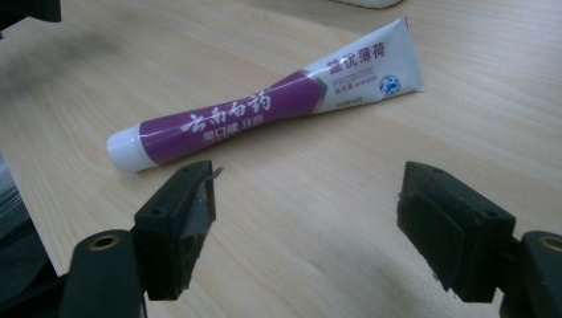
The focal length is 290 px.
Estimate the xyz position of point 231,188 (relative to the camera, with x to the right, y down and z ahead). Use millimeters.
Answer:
(-29, 18, 172)

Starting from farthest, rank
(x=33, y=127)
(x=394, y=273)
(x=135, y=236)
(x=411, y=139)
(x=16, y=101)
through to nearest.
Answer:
1. (x=16, y=101)
2. (x=33, y=127)
3. (x=411, y=139)
4. (x=394, y=273)
5. (x=135, y=236)

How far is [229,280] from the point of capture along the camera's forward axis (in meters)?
0.141

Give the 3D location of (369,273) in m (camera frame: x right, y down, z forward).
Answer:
(0.040, 0.052, 0.130)

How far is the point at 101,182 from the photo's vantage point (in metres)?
0.197

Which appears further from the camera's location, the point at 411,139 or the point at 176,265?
the point at 411,139

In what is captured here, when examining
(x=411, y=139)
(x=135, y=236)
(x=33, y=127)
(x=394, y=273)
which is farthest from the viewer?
(x=33, y=127)

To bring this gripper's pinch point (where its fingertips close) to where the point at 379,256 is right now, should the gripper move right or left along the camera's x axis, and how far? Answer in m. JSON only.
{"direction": "right", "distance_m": 0.037}

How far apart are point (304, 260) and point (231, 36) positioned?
219 millimetres

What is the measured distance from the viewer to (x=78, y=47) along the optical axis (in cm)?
32.7

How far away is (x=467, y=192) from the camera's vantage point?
0.244 feet

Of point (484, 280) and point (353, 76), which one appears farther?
point (353, 76)

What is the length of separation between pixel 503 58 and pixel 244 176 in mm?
184

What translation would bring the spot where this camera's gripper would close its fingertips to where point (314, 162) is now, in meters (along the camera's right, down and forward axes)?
(0.011, -0.004, 0.058)

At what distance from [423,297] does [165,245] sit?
0.359 ft

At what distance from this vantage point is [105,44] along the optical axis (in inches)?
12.50

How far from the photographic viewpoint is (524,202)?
0.439ft

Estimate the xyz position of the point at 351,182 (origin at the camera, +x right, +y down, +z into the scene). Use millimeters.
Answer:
(39, 13, 158)

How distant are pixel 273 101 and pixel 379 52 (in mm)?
70

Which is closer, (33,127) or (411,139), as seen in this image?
(411,139)

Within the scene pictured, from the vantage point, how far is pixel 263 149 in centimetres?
18.5

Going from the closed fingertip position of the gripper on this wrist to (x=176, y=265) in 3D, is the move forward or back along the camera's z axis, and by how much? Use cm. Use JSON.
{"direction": "back", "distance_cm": 4.4}

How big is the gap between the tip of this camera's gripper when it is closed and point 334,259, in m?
0.051

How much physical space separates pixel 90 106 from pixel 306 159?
0.676 ft

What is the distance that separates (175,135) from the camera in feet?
0.556

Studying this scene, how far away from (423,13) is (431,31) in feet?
0.081

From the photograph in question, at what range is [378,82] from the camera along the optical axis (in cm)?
17.8
